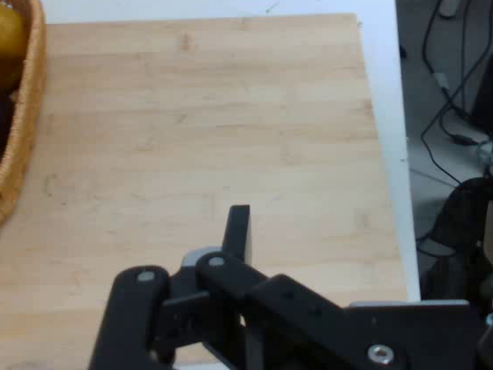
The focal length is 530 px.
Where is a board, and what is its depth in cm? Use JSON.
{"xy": [210, 123], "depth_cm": 52.1}
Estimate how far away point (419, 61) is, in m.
1.388
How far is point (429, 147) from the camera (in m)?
1.268
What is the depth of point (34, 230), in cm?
46.2
